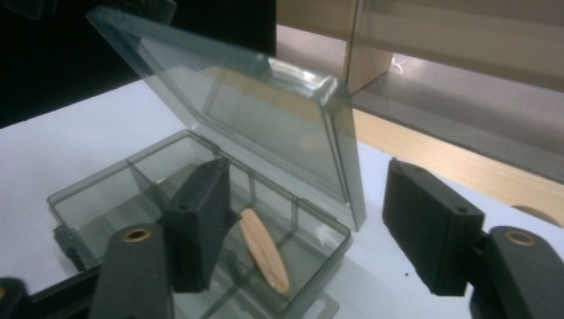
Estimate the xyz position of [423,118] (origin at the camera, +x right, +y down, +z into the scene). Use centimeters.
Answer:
(79.5, -22.6, 161.2)

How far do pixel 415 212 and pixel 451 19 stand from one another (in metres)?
1.499

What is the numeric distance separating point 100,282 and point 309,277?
0.595ft

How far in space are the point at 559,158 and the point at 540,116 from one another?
0.404 metres

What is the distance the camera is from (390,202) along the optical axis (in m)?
0.095

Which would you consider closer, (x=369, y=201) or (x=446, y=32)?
(x=369, y=201)

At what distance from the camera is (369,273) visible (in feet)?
0.707

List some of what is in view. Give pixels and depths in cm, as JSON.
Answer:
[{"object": "thin wooden stick", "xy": [265, 251], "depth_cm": 21.8}]

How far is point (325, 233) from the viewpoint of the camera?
0.217 meters

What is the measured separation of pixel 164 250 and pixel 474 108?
202.2cm

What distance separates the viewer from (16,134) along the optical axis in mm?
360

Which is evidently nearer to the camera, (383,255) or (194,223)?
(194,223)

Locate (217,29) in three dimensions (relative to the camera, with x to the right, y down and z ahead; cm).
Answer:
(-23.7, -48.0, 106.8)

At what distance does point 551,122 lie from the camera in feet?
5.118

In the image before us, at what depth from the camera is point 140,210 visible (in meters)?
0.264

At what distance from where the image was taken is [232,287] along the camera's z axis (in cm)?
20.6

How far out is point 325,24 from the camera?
1622mm

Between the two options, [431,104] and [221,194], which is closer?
[221,194]
